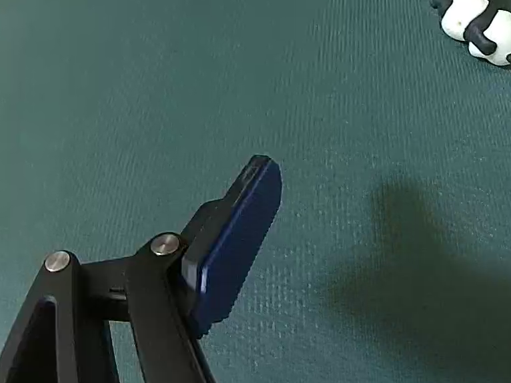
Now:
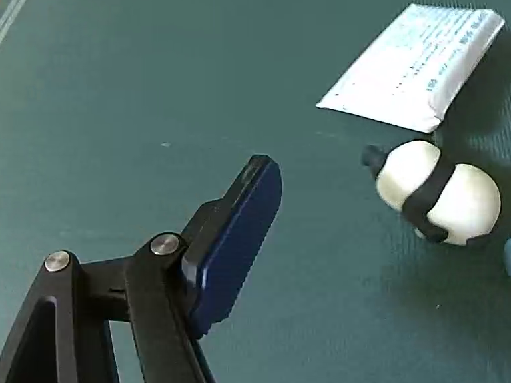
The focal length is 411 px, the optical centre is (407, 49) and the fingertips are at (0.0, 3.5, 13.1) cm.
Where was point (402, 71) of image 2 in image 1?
out of view
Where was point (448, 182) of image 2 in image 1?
[495, 16]
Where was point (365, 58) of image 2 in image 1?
out of view
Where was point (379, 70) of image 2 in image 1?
out of view
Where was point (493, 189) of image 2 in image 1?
out of view
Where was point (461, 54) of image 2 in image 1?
out of view
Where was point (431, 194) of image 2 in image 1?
[485, 21]
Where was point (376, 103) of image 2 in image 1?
out of view
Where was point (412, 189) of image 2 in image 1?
[473, 17]
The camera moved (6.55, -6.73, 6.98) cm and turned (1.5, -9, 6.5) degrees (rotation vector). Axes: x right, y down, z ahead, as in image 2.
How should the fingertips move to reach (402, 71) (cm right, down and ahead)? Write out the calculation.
Match in image 1: out of view, so can't triangulate
Depth by eye ~ 17.5 cm
Right of the camera = (x - centre x) * depth / focal length = (402 - 407) * 17.5 / 411 = -0.2 cm
Down from the camera = (y - centre y) * depth / focal length = (71 - 49) * 17.5 / 411 = 0.9 cm
From the fingertips = (right, down, depth) - fingertips = (-0.2, 0.9, 17.5) - (0.0, 3.5, 13.1) = (-0.2, -2.6, 4.4) cm
Between the fingers? no
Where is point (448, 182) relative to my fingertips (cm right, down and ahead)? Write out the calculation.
Match in image 1: (495, 16)
Lens distortion: small
With the camera's turn undone = (495, 16) rotated by (-1.5, 9, -6.5) degrees = (561, 12)
Disparity in y = 12 - 182 = -170 px
Pixels from centre = 12 - 49 = -37 px
Depth = (focal length * move down - pixels from centre * move ahead) / disparity = (411 * (-6.73) - (-37) * 6.98) / (-170) = (-2766.03 - (-258.26)) / (-170) = -2507.77 / (-170) = 14.8 cm
Right of the camera ~ 1.6 cm
Down from the camera ~ 5.0 cm
From the fingertips = (right, down, depth) - fingertips = (1.6, 5.0, 14.8) - (0.0, 3.5, 13.1) = (1.6, 1.5, 1.7) cm
Between the fingers? no
